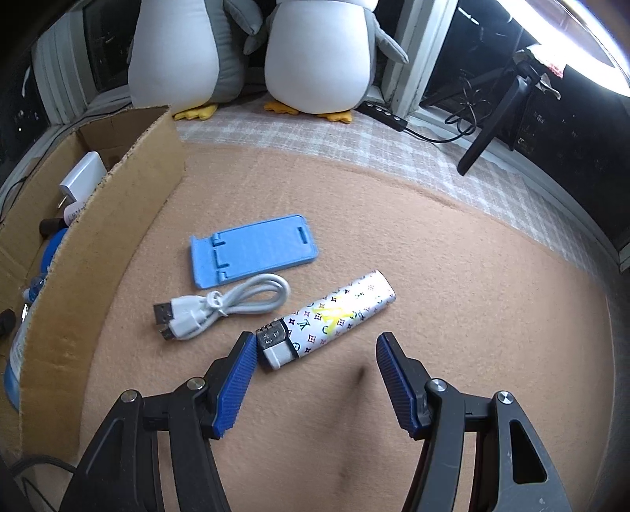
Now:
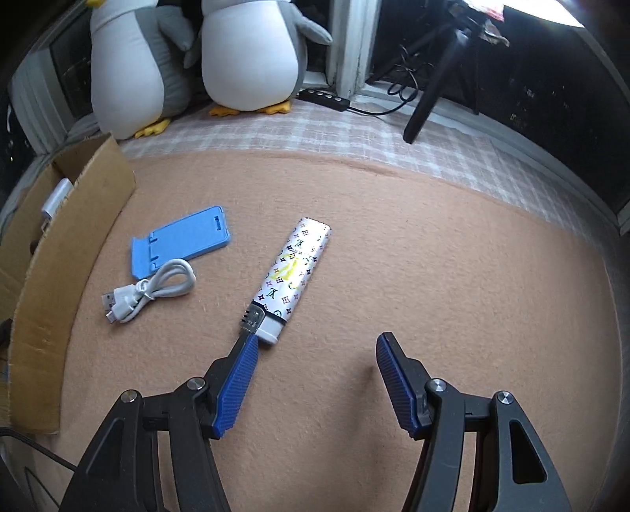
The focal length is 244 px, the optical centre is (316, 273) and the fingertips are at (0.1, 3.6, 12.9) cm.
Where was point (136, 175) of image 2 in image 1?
[186, 162]
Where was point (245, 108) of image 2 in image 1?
[307, 110]
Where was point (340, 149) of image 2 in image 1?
[407, 173]
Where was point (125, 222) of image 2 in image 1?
[174, 214]
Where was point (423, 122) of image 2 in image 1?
[477, 157]
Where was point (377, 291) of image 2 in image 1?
[452, 318]
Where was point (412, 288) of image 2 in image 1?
[477, 317]
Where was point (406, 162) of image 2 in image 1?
[463, 195]
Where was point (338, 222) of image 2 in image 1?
[418, 250]
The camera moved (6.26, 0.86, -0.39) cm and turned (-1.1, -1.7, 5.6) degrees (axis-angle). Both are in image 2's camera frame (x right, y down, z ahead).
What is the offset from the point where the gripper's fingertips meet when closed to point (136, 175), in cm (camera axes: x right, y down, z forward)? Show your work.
Match in image 1: (186, 162)
Lens distortion: too large to triangulate
Depth ~ 19.0 cm
Right of the camera ~ -19.0 cm
Down from the camera ~ -10.3 cm
Offset = (right, down, depth) - fingertips = (-19.0, -10.3, 19.0) - (0.1, 3.6, 12.9) = (-19.1, -13.9, 6.1) cm
Would the fingertips close on that exact spot? no
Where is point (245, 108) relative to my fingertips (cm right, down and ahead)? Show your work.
Match in image 1: (307, 110)
Lens distortion: too large to triangulate
Depth ~ 22.9 cm
Right of the camera ~ -8.3 cm
Down from the camera ~ -19.4 cm
Offset = (right, down, depth) - fingertips = (-8.3, -19.4, 22.9) - (0.1, 3.6, 12.9) = (-8.4, -23.0, 10.0) cm
Would the fingertips close on that exact spot? no
